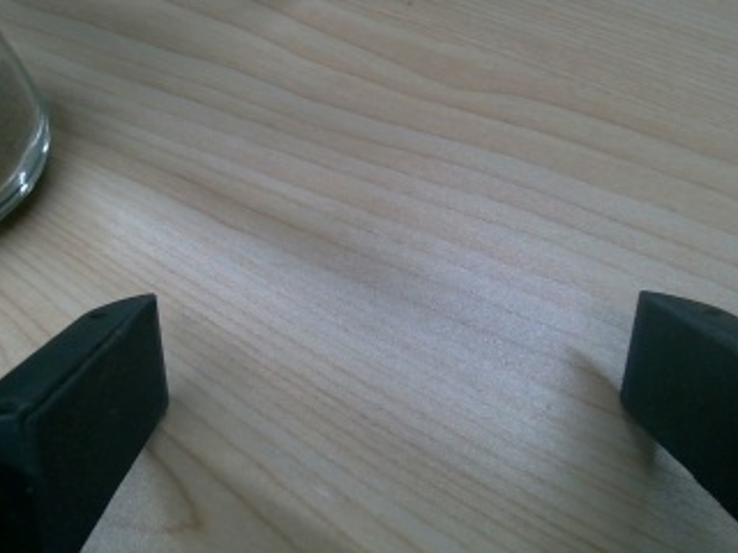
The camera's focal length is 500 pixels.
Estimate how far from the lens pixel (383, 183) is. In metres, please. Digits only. 0.122
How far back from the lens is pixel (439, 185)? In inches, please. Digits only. 4.8
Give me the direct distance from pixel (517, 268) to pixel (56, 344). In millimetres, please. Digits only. 89
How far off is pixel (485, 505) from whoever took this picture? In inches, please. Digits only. 3.5
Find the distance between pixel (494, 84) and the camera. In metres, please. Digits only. 0.139
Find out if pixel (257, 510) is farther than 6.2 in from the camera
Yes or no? no
